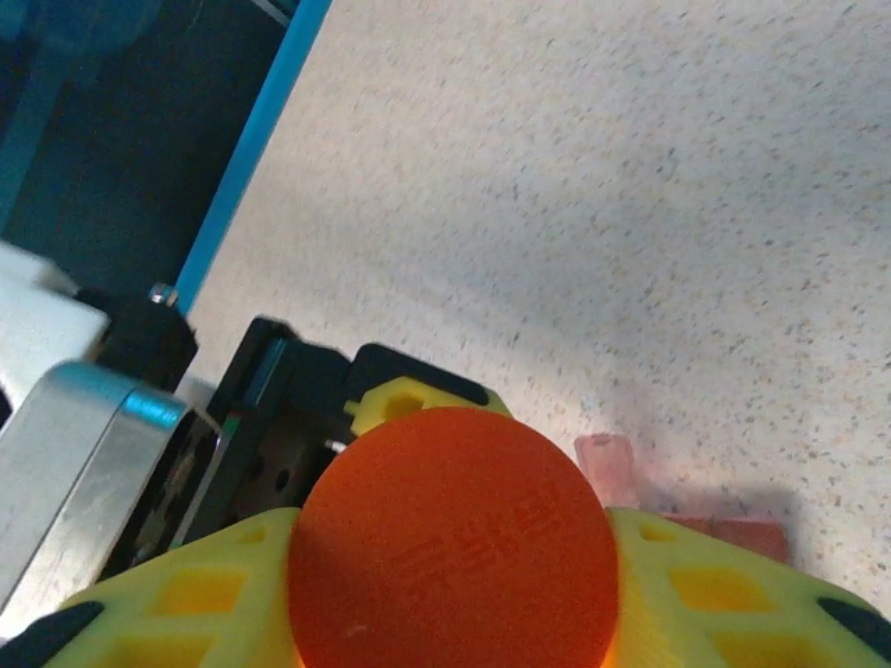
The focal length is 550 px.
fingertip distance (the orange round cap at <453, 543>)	2.4 cm
